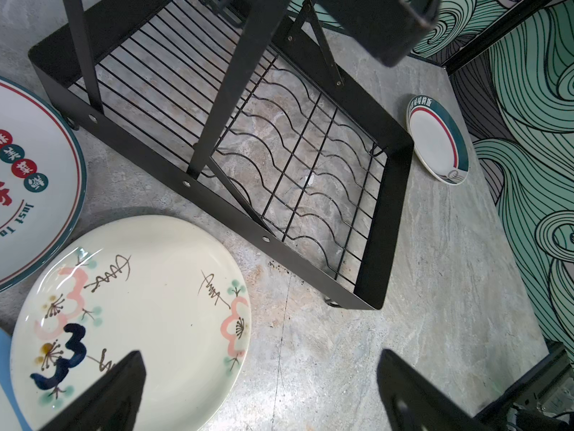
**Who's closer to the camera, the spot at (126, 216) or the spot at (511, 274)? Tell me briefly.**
The spot at (126, 216) is closer to the camera.

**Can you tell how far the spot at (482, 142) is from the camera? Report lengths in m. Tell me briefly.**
0.74 m or so.

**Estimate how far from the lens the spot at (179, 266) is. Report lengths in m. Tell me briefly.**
I'd estimate 0.25 m.

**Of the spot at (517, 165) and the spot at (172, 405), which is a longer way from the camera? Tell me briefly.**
It would be the spot at (517, 165).

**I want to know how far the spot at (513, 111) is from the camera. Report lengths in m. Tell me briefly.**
Close to 0.69 m.

